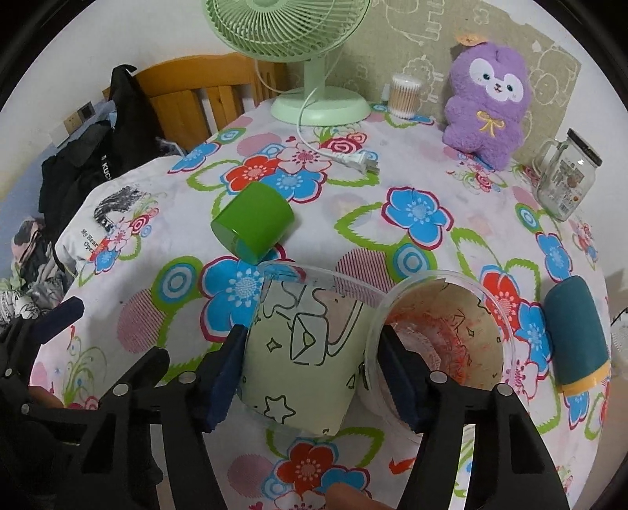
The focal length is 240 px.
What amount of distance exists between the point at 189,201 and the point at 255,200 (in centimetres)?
12.7

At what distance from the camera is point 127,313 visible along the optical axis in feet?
0.574

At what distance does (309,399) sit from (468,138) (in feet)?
1.265

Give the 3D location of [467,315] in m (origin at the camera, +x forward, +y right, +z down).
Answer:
(0.117, 0.089, 0.027)

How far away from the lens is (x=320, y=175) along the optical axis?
256 mm

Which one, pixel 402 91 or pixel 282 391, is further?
pixel 402 91

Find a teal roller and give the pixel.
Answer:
(577, 334)

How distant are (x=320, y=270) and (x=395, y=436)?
137 mm

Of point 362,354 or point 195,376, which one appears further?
point 362,354

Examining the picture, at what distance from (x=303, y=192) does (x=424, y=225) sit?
12.6 centimetres

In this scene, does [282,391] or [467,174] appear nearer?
[282,391]

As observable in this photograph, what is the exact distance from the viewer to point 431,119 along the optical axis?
1.180ft

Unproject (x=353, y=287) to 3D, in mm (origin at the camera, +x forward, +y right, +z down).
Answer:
(181, 31, 14)

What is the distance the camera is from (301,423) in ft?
0.287

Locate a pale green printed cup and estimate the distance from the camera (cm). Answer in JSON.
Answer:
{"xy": [302, 353], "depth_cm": 9.4}

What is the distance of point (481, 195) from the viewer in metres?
0.244

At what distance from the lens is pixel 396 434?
0.127 meters

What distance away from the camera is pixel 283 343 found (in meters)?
0.096

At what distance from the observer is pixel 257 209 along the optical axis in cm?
16.8
